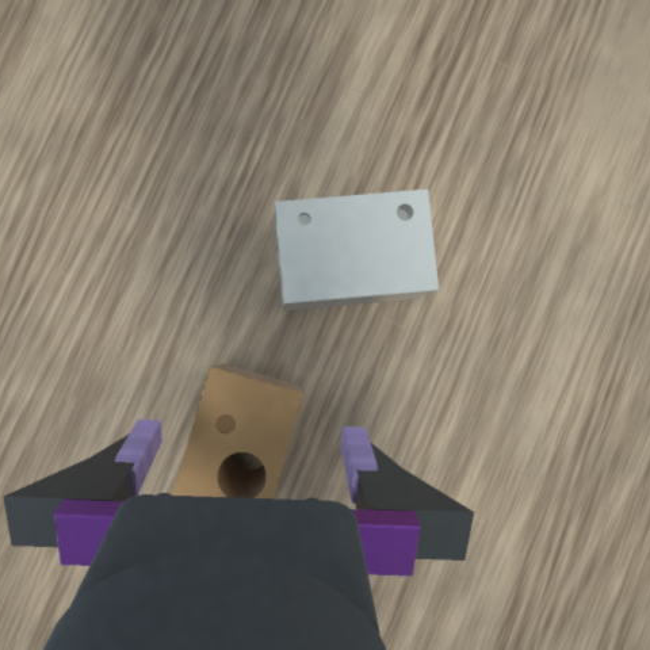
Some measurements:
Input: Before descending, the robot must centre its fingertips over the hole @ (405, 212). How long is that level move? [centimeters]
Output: 11.9 cm
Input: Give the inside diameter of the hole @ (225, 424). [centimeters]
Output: 0.9 cm
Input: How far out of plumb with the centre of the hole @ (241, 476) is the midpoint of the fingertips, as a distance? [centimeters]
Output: 2.8 cm
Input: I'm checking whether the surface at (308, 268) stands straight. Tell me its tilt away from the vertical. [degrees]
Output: 90 degrees
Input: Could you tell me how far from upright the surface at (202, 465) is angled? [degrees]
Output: 90 degrees
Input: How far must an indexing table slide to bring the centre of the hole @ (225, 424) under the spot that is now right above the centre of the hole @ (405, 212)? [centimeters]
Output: 13.1 cm
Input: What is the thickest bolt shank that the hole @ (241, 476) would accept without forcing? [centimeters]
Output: 2.1 cm
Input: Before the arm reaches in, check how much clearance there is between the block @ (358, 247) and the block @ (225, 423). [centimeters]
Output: 3.8 cm
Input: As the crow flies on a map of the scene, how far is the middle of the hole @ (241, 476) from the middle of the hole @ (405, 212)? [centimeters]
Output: 14.5 cm
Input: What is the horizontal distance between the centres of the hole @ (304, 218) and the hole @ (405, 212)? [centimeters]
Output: 4.9 cm
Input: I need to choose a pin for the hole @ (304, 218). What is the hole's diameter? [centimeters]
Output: 0.6 cm
